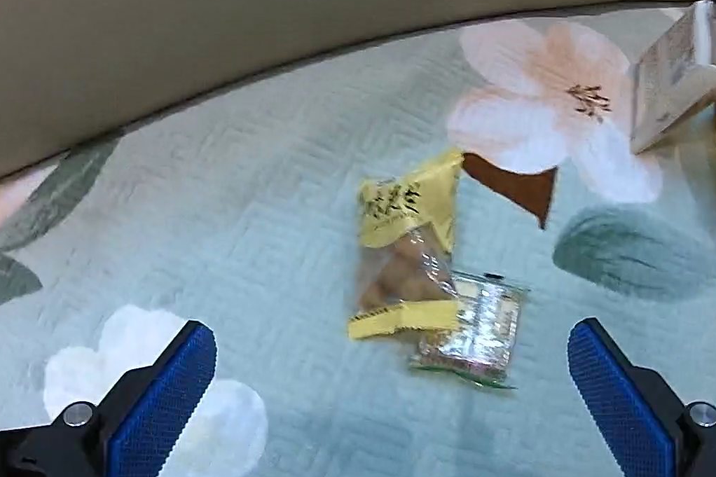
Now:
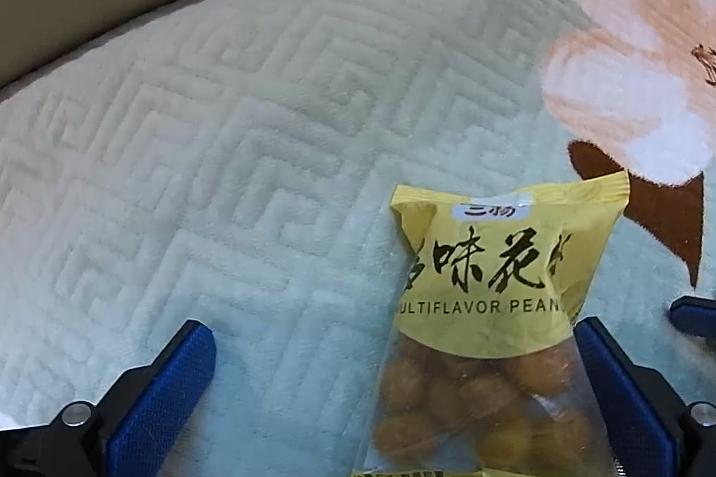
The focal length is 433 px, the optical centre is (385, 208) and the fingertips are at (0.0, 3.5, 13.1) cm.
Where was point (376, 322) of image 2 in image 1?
[352, 242]
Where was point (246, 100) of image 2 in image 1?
[285, 135]
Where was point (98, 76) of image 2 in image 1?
[198, 121]
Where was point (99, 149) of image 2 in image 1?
[201, 160]
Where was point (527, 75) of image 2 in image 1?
[438, 119]
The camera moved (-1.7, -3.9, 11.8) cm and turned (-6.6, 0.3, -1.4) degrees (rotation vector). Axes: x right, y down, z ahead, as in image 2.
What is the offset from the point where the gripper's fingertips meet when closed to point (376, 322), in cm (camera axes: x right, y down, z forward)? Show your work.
In image 1: (352, 242)
Lens distortion: small
With the camera's turn undone = (352, 242) rotated by (6.6, -0.3, 1.4) degrees = (350, 191)
Shift in y = 191 - 322 = -131 px
Pixels from centre = 191 - 208 = -17 px
Depth = (focal length * move down - pixels from centre * move ahead) / shift = (433 * (-3.9) - (-17) * 11.8) / (-131) = (-1688.7 - (-200.6)) / (-131) = -1488.1 / (-131) = 11.4 cm
Right of the camera = (x - centre x) * depth / focal length = (376 - 385) * 11.4 / 433 = -0.2 cm
Down from the camera = (y - centre y) * depth / focal length = (322 - 208) * 11.4 / 433 = 3.0 cm
Offset = (right, down, depth) - fingertips = (-0.2, 3.0, 11.4) - (0.0, 3.5, 13.1) = (-0.2, -0.5, -1.7) cm
Is that point where the fingertips would close? yes
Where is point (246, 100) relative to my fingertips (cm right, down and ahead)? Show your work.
In image 1: (285, 135)
Lens distortion: too large to triangulate
Estimated depth ≈ 12.6 cm
Right of the camera ≈ -4.3 cm
Down from the camera ≈ -3.3 cm
Offset = (right, down, depth) - fingertips = (-4.3, -3.3, 12.6) - (0.0, 3.5, 13.1) = (-4.3, -6.8, -0.5) cm
Is that point where the fingertips would close? no
